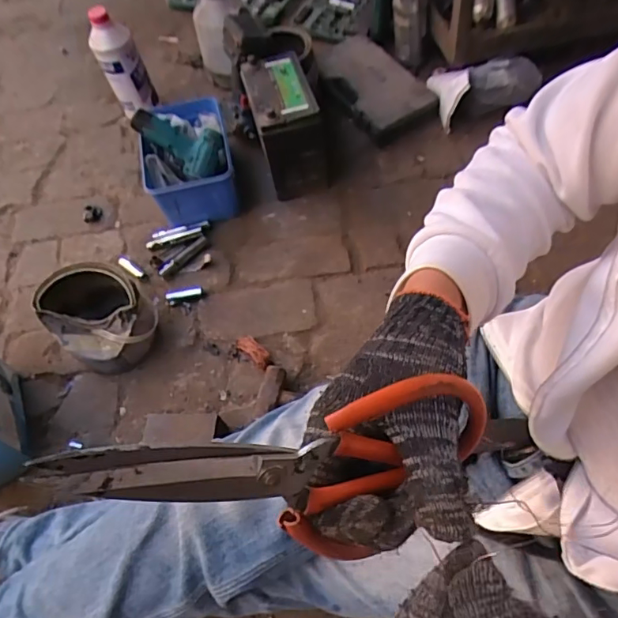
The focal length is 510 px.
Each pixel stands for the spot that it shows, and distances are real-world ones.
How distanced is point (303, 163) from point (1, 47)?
815 millimetres

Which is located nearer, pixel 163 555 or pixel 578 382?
pixel 578 382

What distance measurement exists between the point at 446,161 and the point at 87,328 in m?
0.831

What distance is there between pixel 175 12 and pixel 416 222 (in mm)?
737

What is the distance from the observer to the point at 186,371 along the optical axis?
3.031ft

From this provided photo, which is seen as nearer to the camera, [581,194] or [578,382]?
[578,382]

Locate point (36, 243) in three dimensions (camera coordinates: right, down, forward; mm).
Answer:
(-548, -133, 1067)

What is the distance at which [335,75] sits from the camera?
117.5 cm

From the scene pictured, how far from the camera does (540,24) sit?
1.152m

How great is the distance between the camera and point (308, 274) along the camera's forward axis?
3.183 ft

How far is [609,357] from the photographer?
0.273 m

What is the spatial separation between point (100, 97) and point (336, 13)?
66.7 centimetres

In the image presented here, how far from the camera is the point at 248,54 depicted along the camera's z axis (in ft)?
3.115

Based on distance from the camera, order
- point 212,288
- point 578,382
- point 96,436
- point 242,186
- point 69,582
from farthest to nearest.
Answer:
point 242,186 → point 212,288 → point 96,436 → point 69,582 → point 578,382

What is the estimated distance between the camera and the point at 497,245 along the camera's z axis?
310 mm

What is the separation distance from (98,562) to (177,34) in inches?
42.72

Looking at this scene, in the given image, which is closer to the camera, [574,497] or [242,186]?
[574,497]

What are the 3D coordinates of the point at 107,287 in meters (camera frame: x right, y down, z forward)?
(-0.350, -0.037, 0.914)

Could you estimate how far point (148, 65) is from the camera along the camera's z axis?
110.7 centimetres

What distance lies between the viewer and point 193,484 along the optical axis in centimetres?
19.1

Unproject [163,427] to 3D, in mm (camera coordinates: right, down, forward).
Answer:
(-226, 184, 802)

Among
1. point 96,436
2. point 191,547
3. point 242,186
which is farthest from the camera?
point 242,186

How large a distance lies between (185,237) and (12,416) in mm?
431
